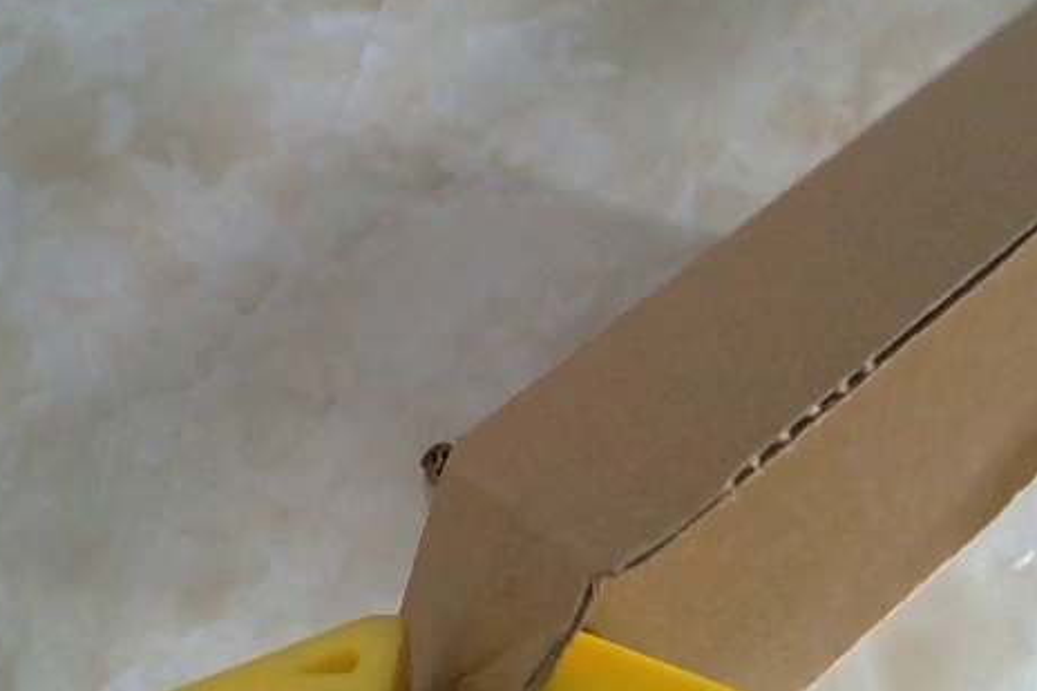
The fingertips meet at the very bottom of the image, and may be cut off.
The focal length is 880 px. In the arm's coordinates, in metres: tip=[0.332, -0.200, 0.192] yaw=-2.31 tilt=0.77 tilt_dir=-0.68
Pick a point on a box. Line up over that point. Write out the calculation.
Box: at (812, 334)
Where the gripper would land: (459, 661)
Gap right in the image: about 0.037 m
Gap up in the image: about 0.032 m
Image right, in the arm's axes = (cos(yaw), sin(yaw)) = (cos(-2.31), sin(-2.31)) = (-0.674, -0.739)
Image up, in the arm's axes = (-sin(yaw), cos(yaw)) = (0.739, -0.674)
Move = gap right * image right + gap up * image up = 0.037 * (-0.674, -0.739) + 0.032 * (0.739, -0.674) = (-0.001, -0.049) m
New position = tip + move = (0.332, -0.200) + (-0.001, -0.049) = (0.331, -0.249) m
Distance to move = sqrt((-0.001)^2 + (-0.049)^2) = 0.049 m
Already lined up (within 0.02 m)? 0.049 >= 0.02, so no
